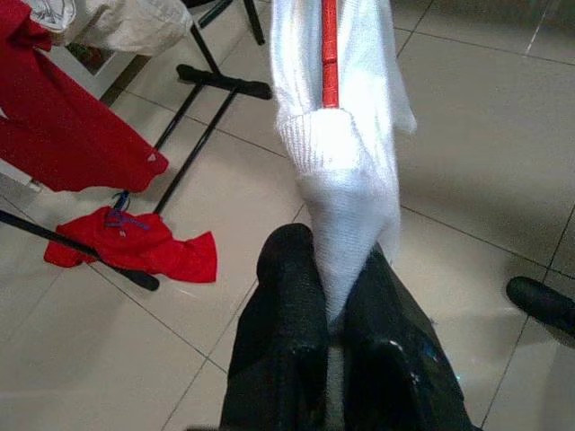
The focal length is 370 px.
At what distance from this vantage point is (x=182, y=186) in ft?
3.35

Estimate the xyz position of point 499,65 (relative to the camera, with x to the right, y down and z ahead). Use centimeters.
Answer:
(55.5, -39.5, 95.5)

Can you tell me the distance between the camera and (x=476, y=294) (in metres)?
0.76

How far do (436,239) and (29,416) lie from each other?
104.5cm

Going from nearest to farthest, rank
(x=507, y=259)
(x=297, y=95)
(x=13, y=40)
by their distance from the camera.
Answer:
1. (x=297, y=95)
2. (x=13, y=40)
3. (x=507, y=259)

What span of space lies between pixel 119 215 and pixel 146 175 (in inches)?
7.16

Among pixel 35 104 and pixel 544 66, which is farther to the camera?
pixel 544 66

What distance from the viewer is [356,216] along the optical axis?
6.2 centimetres

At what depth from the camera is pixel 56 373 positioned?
0.89 meters

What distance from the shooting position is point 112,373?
858 mm

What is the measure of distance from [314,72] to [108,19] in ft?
2.61

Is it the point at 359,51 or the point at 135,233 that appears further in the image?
the point at 135,233

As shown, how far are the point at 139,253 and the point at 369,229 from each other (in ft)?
3.12

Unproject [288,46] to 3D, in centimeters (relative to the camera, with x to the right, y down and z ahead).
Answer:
(0.0, -4.0, 8.6)

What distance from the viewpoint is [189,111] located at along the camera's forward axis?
1.12 metres

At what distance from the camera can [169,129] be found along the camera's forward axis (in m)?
1.10

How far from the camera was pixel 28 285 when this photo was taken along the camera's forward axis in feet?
3.32

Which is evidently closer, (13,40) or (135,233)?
(13,40)

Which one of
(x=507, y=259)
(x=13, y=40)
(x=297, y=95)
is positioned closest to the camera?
(x=297, y=95)

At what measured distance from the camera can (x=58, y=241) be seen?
32.38 inches

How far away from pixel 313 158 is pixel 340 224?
0.040ft

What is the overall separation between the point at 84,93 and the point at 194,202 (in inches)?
15.47

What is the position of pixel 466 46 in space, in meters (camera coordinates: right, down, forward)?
(0.492, -0.469, 1.002)
